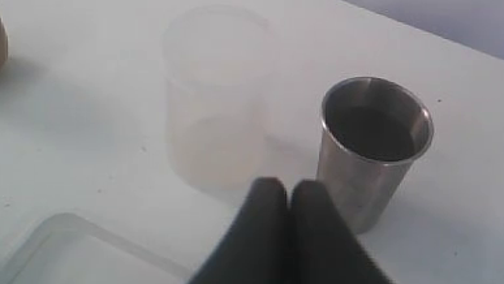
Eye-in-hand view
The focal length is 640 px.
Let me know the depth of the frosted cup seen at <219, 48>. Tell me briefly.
The distance between the lens and the frosted cup seen at <219, 48> is 554 mm.

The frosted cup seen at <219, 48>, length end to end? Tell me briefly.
The maximum extent of the frosted cup seen at <219, 48> is roughly 165 mm.

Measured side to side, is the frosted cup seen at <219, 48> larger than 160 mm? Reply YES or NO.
NO

